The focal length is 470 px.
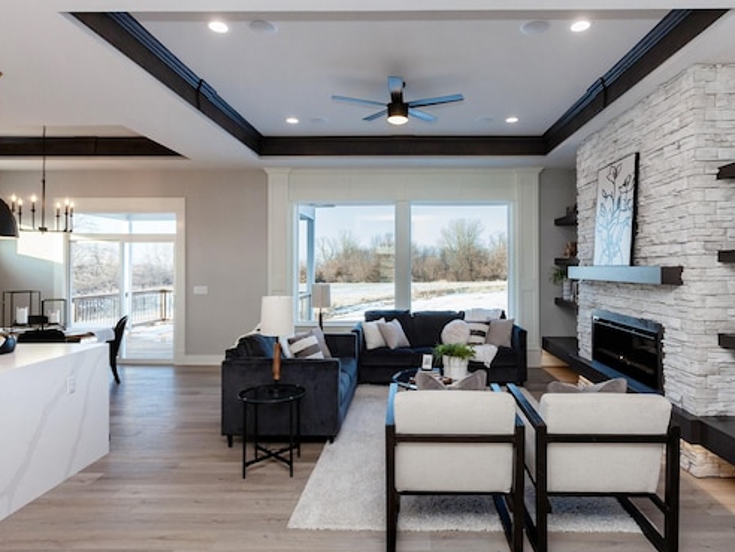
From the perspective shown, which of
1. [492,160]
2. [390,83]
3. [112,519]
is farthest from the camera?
[492,160]

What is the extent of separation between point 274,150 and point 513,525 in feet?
17.3

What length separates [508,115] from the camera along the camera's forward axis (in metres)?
5.16

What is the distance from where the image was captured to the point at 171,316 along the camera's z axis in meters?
8.69

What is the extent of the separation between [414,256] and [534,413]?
4.64m

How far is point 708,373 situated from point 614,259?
144 cm

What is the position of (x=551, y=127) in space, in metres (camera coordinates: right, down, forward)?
(2.30, -1.84, 5.58)

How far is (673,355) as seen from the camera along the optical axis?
3.46 metres

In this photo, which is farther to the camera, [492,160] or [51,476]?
[492,160]

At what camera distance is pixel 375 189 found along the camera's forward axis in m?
6.86

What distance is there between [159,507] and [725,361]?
3.93 meters

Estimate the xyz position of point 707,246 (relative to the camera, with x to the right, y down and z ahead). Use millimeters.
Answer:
(2448, -215, 3151)

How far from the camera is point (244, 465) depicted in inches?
133

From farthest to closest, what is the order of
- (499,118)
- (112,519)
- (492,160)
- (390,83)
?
1. (492,160)
2. (499,118)
3. (390,83)
4. (112,519)

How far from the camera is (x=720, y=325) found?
3.14 m

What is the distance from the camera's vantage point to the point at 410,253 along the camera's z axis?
6.95 meters

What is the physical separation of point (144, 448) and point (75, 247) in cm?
476

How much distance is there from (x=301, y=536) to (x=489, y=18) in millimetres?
3443

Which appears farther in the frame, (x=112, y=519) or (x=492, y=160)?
(x=492, y=160)

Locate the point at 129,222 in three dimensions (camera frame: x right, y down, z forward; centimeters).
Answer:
(-365, -84, 758)

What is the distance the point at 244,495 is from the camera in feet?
10.4

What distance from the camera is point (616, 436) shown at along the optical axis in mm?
2316

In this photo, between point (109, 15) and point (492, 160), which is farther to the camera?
point (492, 160)
